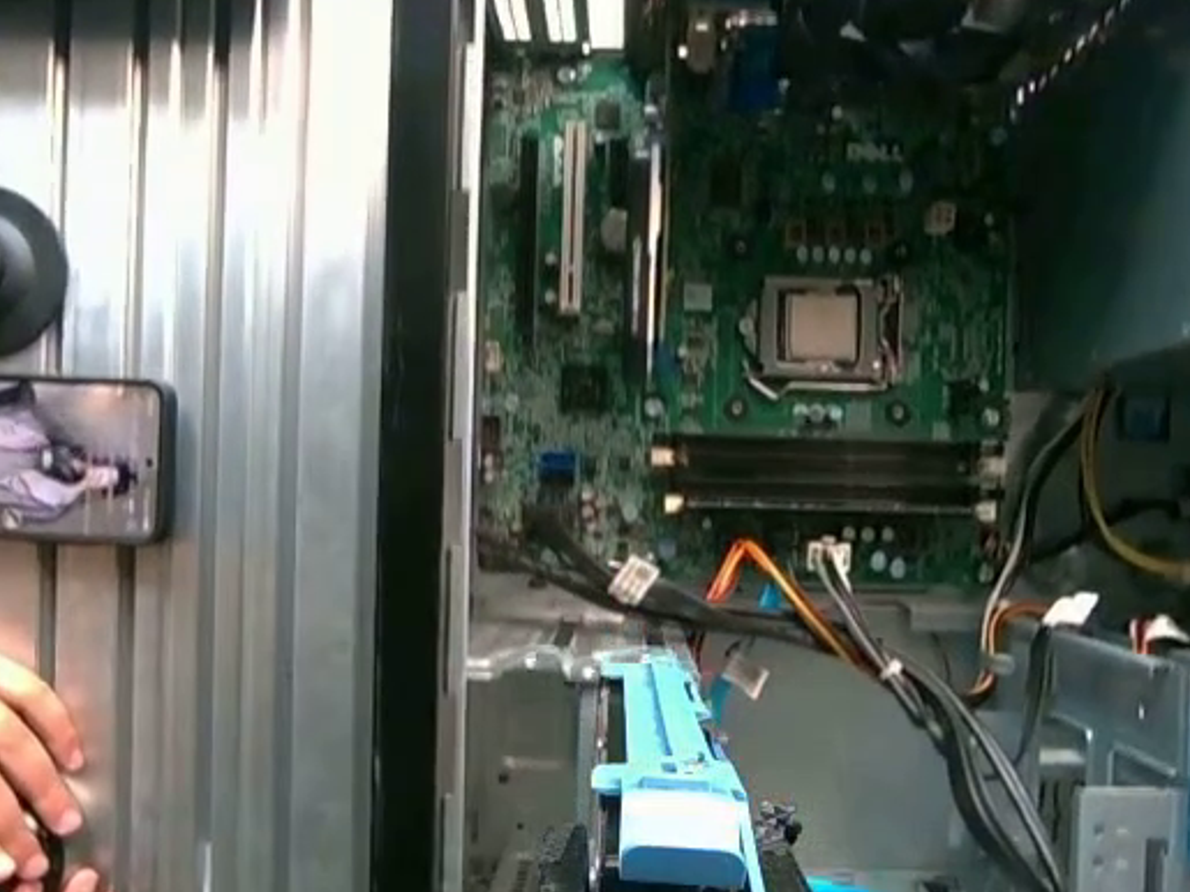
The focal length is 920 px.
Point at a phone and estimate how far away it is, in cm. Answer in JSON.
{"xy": [58, 461], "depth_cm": 43.3}
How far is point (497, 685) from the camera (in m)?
0.440
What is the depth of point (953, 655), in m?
0.434
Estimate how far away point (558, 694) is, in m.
0.441
